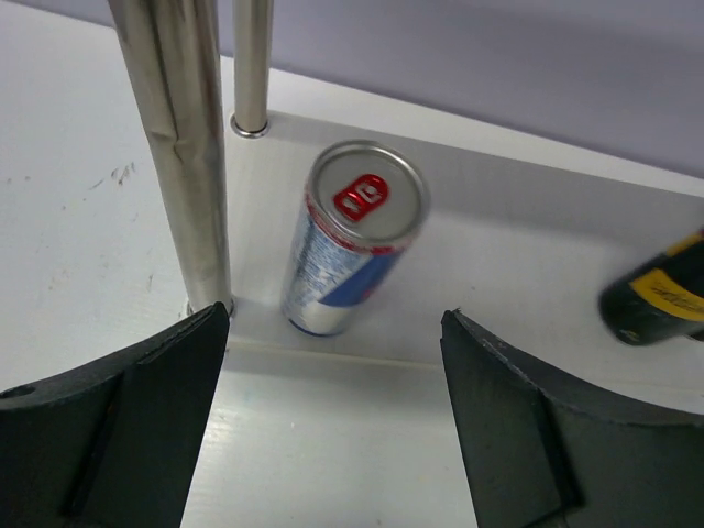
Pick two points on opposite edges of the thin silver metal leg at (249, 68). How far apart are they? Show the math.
Physical span ~ 2.3 cm
Opposite edges: (234, 68), (268, 69)
Span in the image = sqrt((268 - 234)**2 + (69 - 68)**2) = 34 px
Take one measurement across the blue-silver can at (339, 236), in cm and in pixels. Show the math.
Physical span ~ 4.8 cm
Opposite edges: (297, 227), (403, 252)
Span in the image = sqrt((403 - 297)**2 + (252 - 227)**2) = 109 px
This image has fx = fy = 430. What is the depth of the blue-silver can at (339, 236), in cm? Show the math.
Distance from the camera = focal length * physical span / span in the image = 430 * 4.8 / 109 = 18.9 cm
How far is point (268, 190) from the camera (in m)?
0.32
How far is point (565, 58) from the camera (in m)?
0.42
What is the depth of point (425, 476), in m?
0.32
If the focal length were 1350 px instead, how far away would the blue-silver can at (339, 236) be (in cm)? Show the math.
Distance from the camera = focal length * physical span / span in the image = 1350 * 4.8 / 109 = 59.4 cm
